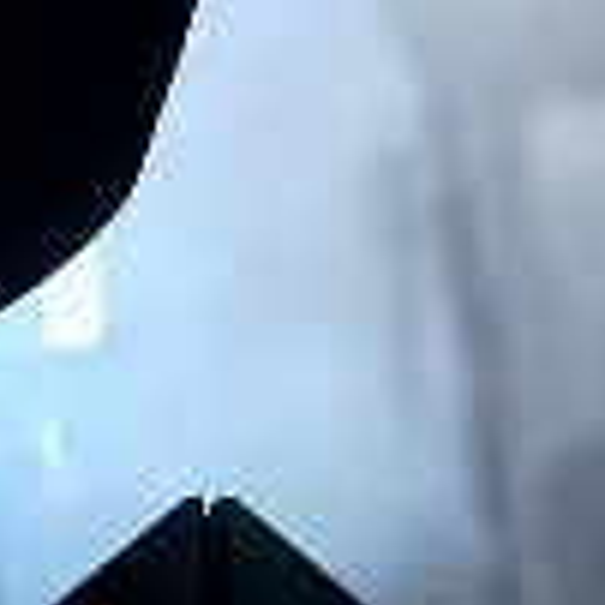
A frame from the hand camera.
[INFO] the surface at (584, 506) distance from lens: 18 inches
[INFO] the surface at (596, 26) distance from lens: 17 inches
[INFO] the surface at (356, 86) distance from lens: 17 inches
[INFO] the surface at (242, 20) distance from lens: 16 inches
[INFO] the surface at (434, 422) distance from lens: 18 inches
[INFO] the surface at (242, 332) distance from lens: 17 inches
